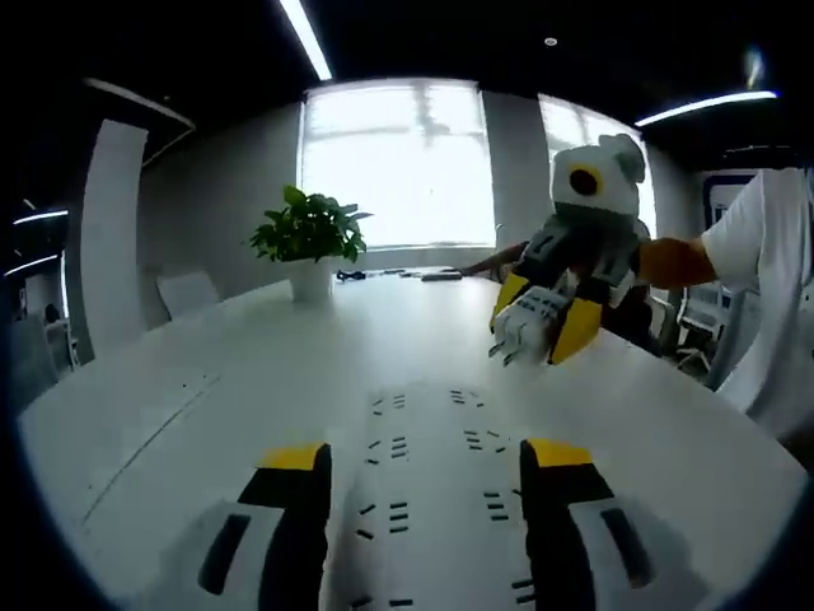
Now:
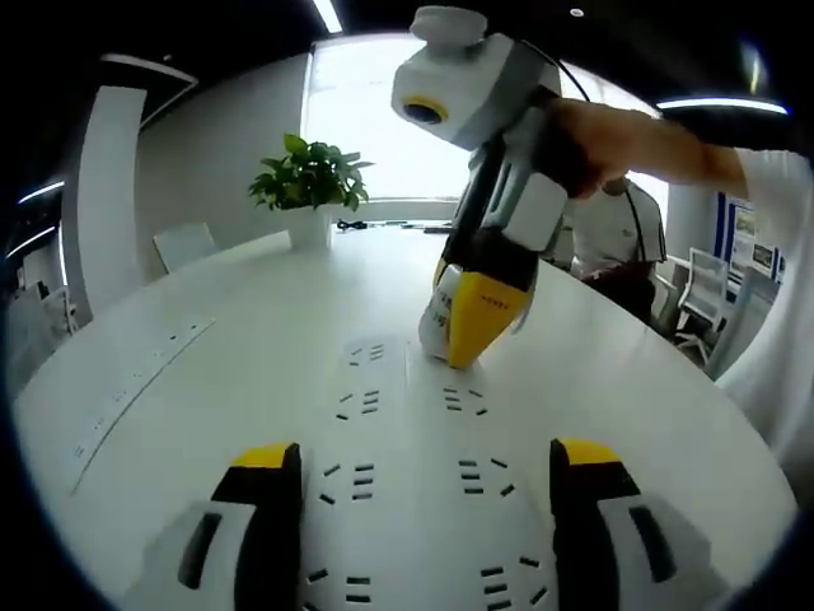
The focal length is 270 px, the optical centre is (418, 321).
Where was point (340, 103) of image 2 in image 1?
[334, 152]
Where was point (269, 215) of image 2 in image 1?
[270, 266]
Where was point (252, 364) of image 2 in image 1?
[269, 413]
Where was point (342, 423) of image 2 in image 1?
[373, 467]
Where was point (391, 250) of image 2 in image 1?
[392, 300]
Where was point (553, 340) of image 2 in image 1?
[555, 375]
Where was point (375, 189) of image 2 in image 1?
[372, 238]
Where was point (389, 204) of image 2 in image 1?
[386, 252]
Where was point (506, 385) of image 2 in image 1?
[514, 421]
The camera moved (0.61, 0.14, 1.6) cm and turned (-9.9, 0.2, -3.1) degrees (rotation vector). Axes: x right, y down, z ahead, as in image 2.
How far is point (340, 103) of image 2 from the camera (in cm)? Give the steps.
In image 1: (334, 152)
Lens distortion: too large to triangulate
Depth by eye ≈ 169.0 cm
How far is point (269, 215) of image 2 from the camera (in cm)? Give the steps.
In image 1: (270, 266)
Lens distortion: too large to triangulate
Depth by eye ≈ 198.8 cm
